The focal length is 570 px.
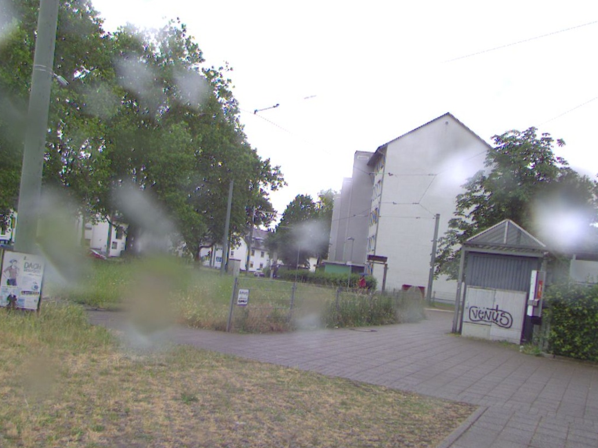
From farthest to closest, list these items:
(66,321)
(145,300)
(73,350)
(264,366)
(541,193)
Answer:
(541,193)
(145,300)
(66,321)
(264,366)
(73,350)

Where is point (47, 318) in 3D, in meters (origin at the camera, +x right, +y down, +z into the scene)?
(-4.20, 1.51, 9.26)

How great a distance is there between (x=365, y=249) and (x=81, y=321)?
55.8 m

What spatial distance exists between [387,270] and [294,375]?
48.1 m

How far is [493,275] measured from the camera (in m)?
16.2

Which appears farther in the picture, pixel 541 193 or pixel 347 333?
pixel 541 193

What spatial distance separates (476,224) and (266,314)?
34760 mm

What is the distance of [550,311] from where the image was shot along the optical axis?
1279cm

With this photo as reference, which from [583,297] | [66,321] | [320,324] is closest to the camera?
[66,321]

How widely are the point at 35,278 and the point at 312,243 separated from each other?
219 feet

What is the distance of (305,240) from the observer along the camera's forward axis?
245ft

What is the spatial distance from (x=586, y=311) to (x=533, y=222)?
2690 centimetres

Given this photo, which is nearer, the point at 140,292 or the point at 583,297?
the point at 583,297

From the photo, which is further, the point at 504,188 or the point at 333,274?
the point at 333,274

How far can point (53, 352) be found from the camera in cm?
725

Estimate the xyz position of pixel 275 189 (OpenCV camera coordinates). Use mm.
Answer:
(-2059, -2769, 49033)

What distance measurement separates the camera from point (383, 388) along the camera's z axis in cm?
758

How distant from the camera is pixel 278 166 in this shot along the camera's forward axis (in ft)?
160

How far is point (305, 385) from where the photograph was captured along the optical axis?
7163 millimetres

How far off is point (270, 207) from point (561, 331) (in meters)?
50.8

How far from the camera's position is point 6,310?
28.6ft

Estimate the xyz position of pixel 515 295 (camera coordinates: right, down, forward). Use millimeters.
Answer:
(5807, 1863, 15549)

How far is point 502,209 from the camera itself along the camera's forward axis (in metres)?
40.0
